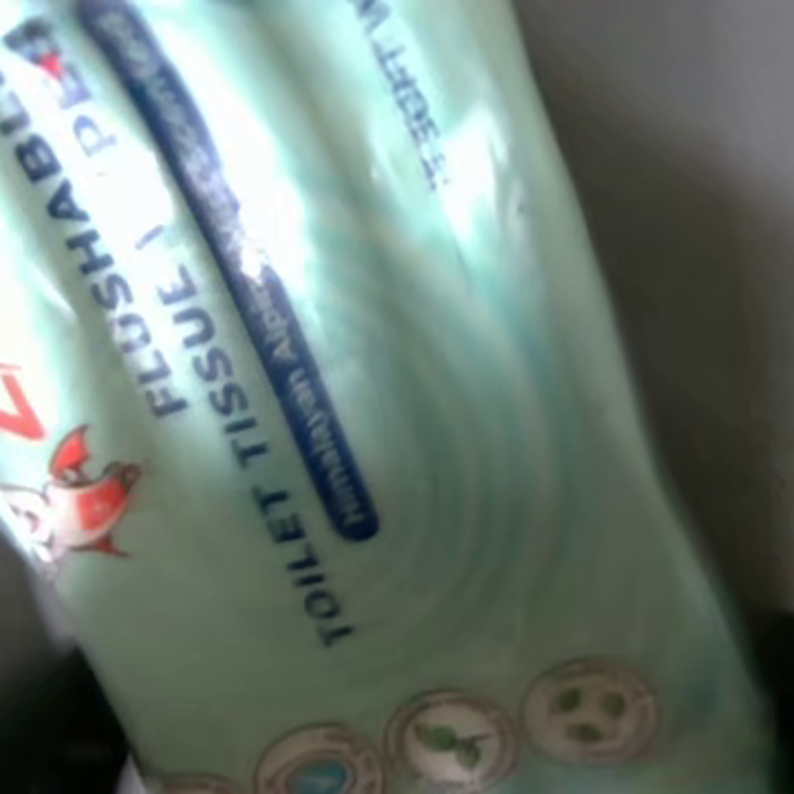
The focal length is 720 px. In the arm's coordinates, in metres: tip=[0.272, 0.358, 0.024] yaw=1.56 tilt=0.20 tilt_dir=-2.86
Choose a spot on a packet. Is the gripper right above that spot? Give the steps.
Packet: at (168, 234)
Spot straight below the gripper: (440, 653)
Gap right in the image ≈ -0.021 m
Gap up in the image ≈ 0.056 m
Image right, in the arm's axes = (cos(yaw), sin(yaw)) = (cos(1.56), sin(1.56)) = (0.011, 1.000)
Image up, in the arm's axes = (-sin(yaw), cos(yaw)) = (-1.000, 0.011)
Move = gap right × image right + gap up × image up = -0.021 × (0.011, 1.000) + 0.056 × (-1.000, 0.011) = (-0.056, -0.020) m
New position = tip + move = (0.272, 0.358) + (-0.056, -0.020) = (0.216, 0.338) m
Length of the move = √((-0.056)² + (-0.020)²) = 0.059 m
Lined up (within 0.02 m)? 0.059 ≥ 0.02, so no
